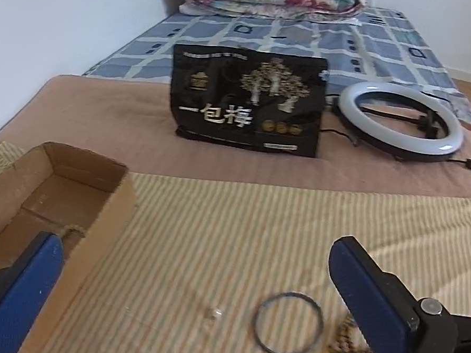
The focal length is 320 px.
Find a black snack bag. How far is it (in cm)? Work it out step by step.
Location: (230, 96)
Edge pixels: (170, 90), (323, 108)
Apparent size = √((323 - 170)² + (108 - 90)²) = 154 px
Physical size ≈ 23.1 cm
Distance from the camera = focal length × physical size / apparent size = 320 × 23.1 / 154 = 48.0 cm
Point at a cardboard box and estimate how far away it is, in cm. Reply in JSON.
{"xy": [57, 187], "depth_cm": 44.2}
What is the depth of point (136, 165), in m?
0.484
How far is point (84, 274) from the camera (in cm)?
31.8
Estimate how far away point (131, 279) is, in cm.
32.5
